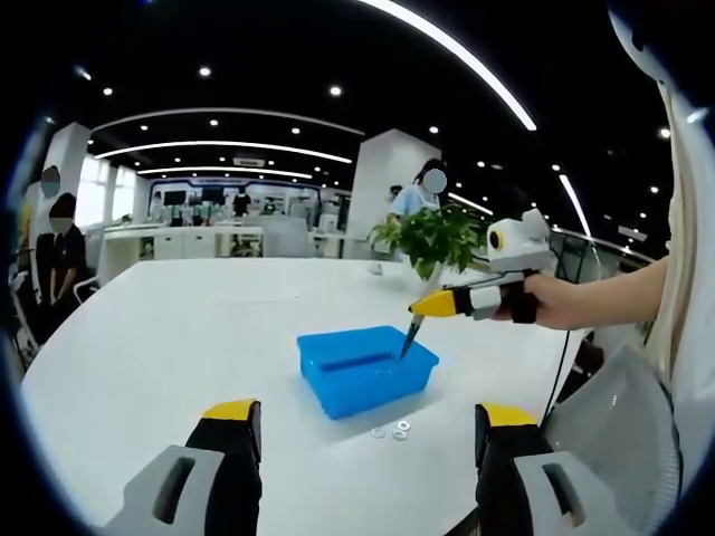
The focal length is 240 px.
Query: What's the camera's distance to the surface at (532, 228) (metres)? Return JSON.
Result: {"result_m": 0.222}
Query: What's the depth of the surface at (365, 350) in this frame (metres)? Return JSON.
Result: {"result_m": 0.375}
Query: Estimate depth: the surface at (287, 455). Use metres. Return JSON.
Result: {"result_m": 0.181}
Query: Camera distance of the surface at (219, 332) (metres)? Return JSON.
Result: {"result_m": 0.368}
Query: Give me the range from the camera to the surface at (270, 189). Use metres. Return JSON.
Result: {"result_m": 4.410}
